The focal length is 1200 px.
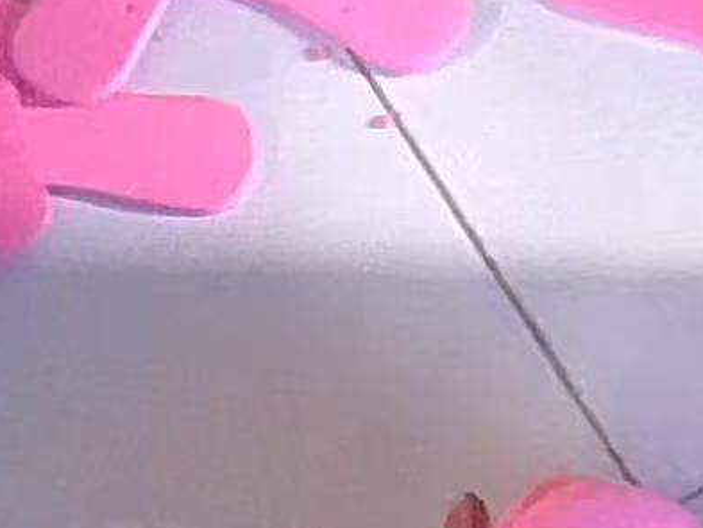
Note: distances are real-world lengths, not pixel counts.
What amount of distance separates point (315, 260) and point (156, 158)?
10.9 cm

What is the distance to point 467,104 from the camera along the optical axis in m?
0.693

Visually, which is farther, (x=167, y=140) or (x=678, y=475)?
(x=167, y=140)

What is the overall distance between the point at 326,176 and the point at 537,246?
124mm

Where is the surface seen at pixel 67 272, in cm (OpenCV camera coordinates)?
(-15.3, 0.5, 64.1)

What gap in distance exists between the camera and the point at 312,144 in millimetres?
690

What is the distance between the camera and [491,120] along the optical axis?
68.8 centimetres

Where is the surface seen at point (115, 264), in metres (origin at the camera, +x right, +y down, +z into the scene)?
(-0.128, 0.000, 0.648)

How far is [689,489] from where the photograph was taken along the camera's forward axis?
61.1 cm

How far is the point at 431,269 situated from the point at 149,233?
0.157m

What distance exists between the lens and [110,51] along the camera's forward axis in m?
0.689

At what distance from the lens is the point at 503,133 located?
0.684 metres

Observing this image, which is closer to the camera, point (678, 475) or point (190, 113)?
point (678, 475)

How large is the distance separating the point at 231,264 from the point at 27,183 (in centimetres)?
12.2

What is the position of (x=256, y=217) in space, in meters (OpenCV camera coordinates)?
(-0.053, -0.026, 0.675)

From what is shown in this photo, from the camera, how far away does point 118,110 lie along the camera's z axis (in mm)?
682

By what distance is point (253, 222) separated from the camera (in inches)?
26.52

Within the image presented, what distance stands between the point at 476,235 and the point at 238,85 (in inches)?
6.40

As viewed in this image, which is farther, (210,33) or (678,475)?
(210,33)

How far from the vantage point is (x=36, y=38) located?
683mm

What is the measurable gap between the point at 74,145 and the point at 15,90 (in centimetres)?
4.8
